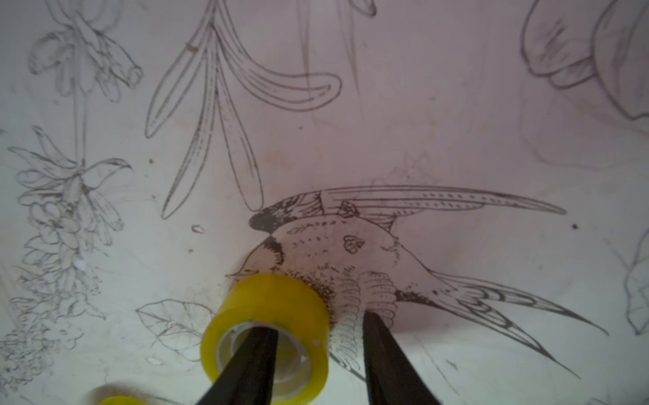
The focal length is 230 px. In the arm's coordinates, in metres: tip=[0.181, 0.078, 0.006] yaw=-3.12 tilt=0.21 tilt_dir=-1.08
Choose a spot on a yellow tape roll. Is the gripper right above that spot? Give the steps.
Yellow tape roll: at (273, 301)
Spot straight below the gripper: (320, 329)
Gap right in the picture ~ -0.016 m
Gap up in the picture ~ 0.018 m
Picture right, in the arm's axes = (cos(yaw), sin(yaw)) = (cos(-3.12), sin(-3.12)) = (-1.000, -0.022)
Picture up, in the arm's axes = (-sin(yaw), cos(yaw)) = (0.022, -1.000)
Move = gap right * picture right + gap up * picture up = -0.016 * (-1.000, -0.022) + 0.018 * (0.022, -1.000) = (0.016, -0.018) m
New position = tip + move = (0.181, 0.078) + (0.016, -0.018) = (0.197, 0.060) m
Distance to move = sqrt(0.016**2 + (-0.018)**2) = 0.024 m
Lined up (within 0.02 m)? 0.024 >= 0.02, so no
